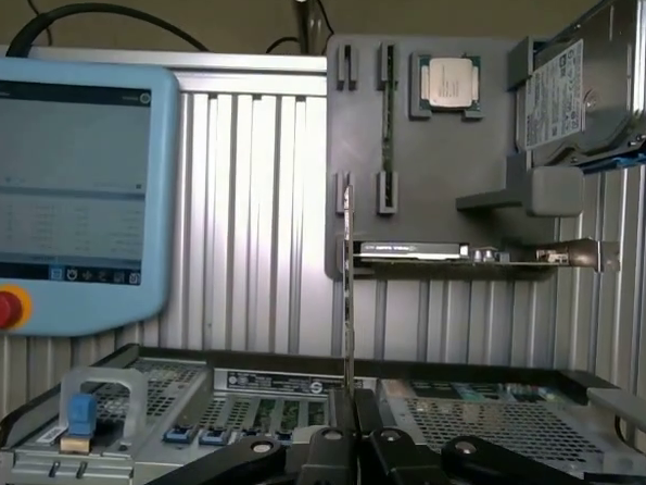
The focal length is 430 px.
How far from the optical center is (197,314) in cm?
38.5

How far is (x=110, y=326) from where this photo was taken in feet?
1.145

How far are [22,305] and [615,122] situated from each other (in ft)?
1.468

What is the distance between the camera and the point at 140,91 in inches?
13.86

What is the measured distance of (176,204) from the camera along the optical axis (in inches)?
15.07

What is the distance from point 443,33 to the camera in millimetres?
1240

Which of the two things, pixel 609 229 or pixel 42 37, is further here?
pixel 42 37

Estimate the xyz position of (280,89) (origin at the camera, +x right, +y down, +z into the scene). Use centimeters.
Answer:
(-3.8, -13.8, 38.5)

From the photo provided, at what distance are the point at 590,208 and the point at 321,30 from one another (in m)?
1.044

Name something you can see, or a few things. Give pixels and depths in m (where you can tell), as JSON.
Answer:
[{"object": "hard drive", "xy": [585, 77], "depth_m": 0.281}, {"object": "ram", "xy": [349, 301]}, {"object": "expansion card", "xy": [447, 256], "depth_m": 0.307}, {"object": "processor chip", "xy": [447, 79], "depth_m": 0.367}, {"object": "teach pendant", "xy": [64, 193], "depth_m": 0.351}, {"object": "grey holder plate", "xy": [481, 161], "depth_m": 0.383}]

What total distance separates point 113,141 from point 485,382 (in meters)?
0.380

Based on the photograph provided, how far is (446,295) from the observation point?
394mm

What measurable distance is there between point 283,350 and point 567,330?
0.263 metres

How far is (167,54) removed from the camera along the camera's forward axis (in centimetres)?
38.1

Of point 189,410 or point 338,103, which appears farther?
point 338,103

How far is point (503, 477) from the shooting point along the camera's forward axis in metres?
0.084

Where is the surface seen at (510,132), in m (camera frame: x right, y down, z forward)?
(0.168, -0.099, 0.383)

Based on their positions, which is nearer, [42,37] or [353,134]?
[353,134]
